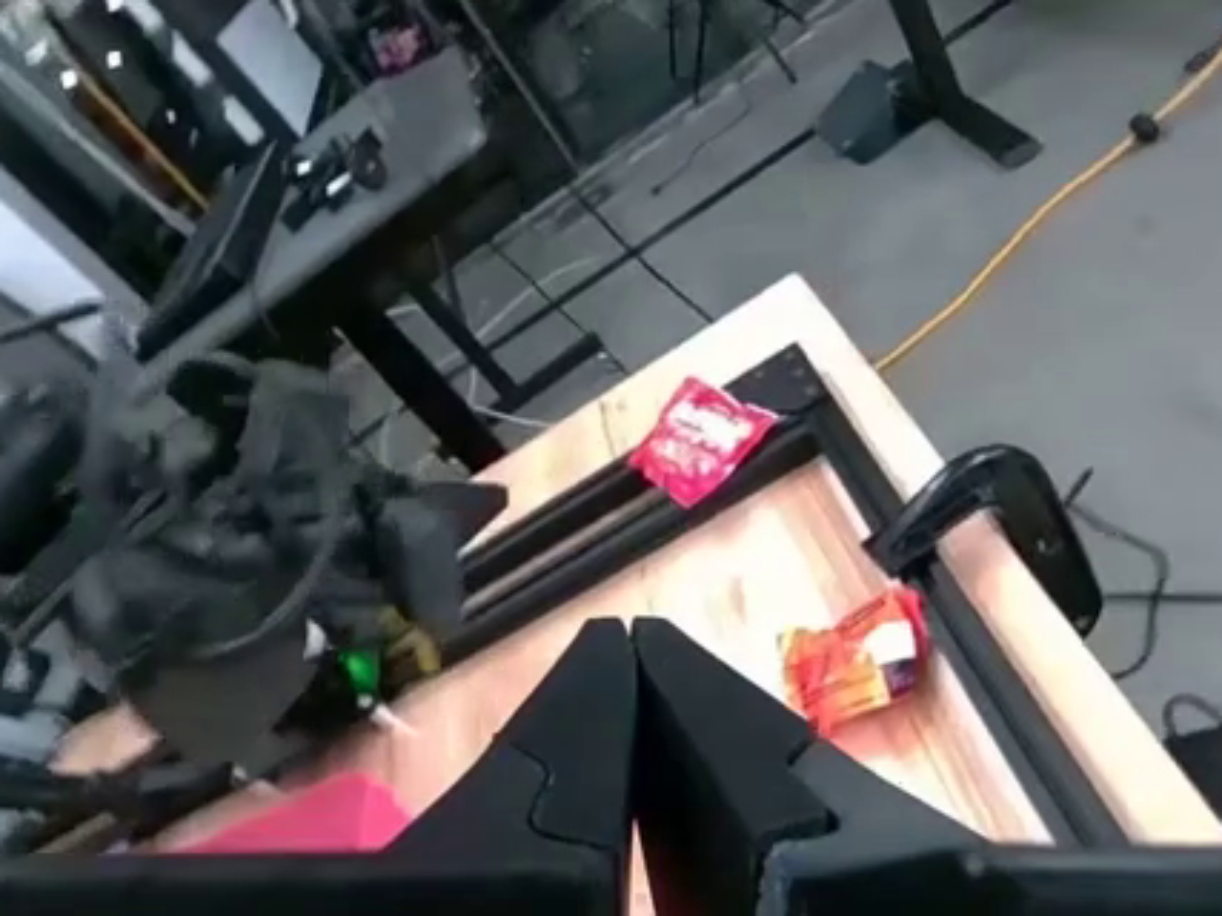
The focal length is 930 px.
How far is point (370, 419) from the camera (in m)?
3.23
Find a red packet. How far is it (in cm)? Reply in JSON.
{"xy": [699, 442], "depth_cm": 53.8}
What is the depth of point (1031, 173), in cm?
198.6
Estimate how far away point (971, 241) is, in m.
1.94
